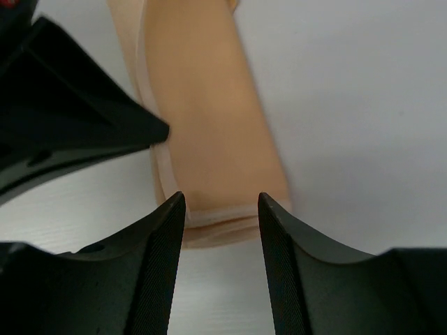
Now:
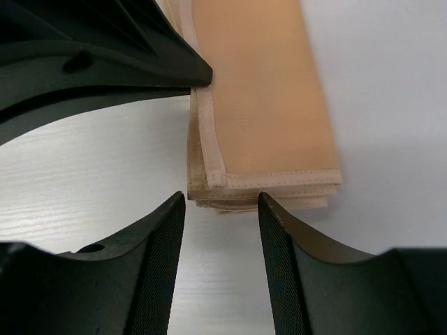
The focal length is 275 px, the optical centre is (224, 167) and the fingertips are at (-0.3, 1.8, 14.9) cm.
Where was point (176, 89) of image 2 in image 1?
[135, 150]
